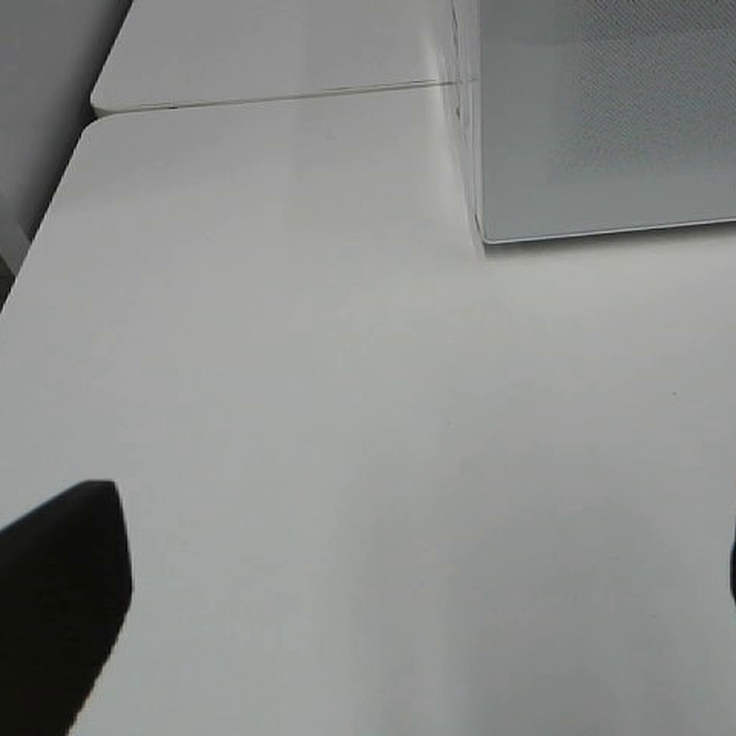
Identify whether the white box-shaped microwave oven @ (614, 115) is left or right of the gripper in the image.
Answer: right
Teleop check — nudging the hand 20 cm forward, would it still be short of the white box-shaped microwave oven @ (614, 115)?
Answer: yep
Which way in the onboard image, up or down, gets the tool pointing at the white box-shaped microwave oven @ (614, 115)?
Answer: up
